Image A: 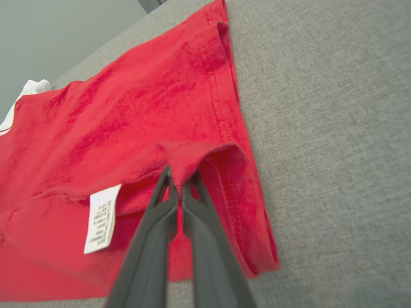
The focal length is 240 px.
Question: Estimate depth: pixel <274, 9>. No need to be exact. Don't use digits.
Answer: Eight inches

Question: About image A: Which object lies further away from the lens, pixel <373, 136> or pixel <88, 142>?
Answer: Pixel <88, 142>

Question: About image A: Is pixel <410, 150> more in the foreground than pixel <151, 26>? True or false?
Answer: True

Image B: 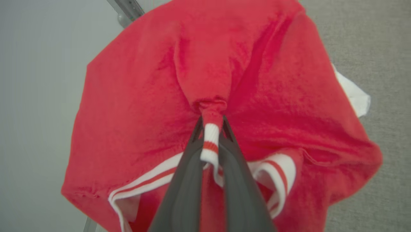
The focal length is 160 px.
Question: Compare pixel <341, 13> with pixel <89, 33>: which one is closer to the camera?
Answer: Pixel <341, 13>

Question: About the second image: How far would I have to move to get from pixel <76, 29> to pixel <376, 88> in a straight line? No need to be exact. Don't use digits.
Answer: Twenty-four inches

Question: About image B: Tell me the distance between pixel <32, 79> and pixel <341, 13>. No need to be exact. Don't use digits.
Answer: Twenty-two inches

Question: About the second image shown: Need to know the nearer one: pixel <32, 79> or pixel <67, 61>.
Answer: Pixel <32, 79>

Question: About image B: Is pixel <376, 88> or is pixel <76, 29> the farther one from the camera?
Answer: Pixel <76, 29>

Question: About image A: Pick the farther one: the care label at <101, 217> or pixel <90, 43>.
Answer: Pixel <90, 43>

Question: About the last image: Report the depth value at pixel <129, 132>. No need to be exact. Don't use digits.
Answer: Five inches

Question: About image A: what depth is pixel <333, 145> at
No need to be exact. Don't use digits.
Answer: Five inches

